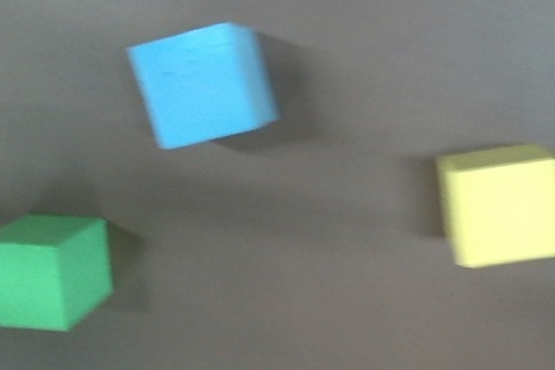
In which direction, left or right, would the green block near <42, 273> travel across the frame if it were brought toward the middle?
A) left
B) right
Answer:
B) right
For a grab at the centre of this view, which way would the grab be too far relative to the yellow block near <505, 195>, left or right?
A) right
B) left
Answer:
B) left
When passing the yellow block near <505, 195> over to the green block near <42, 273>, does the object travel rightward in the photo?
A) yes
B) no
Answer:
B) no
